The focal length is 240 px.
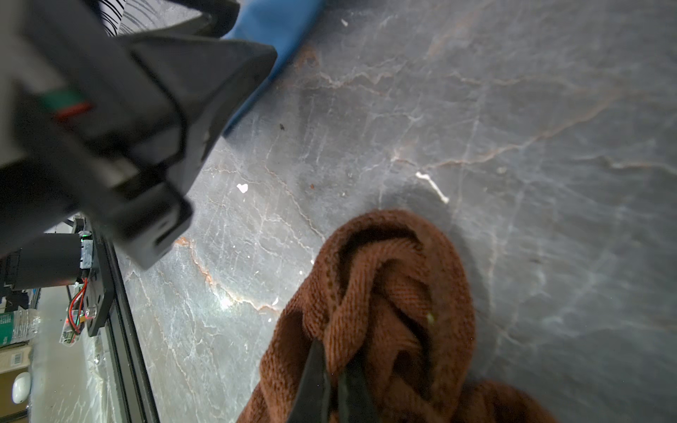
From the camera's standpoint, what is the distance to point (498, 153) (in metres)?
0.078

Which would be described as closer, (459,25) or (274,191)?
(459,25)

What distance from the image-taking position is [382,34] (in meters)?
0.107

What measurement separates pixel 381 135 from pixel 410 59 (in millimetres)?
31

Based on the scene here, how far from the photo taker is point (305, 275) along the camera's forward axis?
4.68 inches

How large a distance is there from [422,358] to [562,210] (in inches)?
2.26

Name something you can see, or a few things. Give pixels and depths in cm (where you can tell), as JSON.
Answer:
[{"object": "brown cloth", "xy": [396, 293], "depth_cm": 7.7}, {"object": "tube", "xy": [278, 22]}]

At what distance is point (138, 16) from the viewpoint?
34.3 cm

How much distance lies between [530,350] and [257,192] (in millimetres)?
138

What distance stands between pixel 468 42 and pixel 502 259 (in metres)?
0.073

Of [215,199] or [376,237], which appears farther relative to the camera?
[215,199]

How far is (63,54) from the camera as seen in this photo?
52mm

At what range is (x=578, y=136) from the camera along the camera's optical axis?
0.067 meters

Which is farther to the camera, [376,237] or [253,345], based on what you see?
[253,345]

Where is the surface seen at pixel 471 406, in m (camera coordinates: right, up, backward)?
(0.039, -0.052, -0.067)

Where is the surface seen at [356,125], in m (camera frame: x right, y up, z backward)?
(0.011, 0.037, -0.110)

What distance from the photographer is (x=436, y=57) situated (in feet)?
0.302

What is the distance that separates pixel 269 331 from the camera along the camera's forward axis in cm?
12.9
